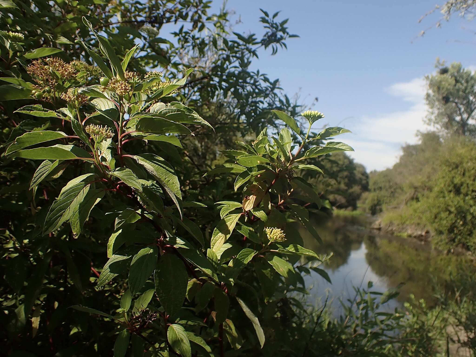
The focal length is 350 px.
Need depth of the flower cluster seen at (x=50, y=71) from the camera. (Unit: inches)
The distance from the camera to the flower cluster seen at (x=50, y=71) is 18.2 in.
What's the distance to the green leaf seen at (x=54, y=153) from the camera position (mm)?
From the viewpoint of this photo, the green leaf seen at (x=54, y=153) is 384 mm away.
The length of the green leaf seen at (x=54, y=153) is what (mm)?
The true length of the green leaf seen at (x=54, y=153), not its pixel size, is 82 mm.
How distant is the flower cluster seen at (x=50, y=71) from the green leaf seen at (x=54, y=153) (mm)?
Straight-line distance, the green leaf seen at (x=54, y=153) to the flower cluster seen at (x=50, y=71): 144 mm.
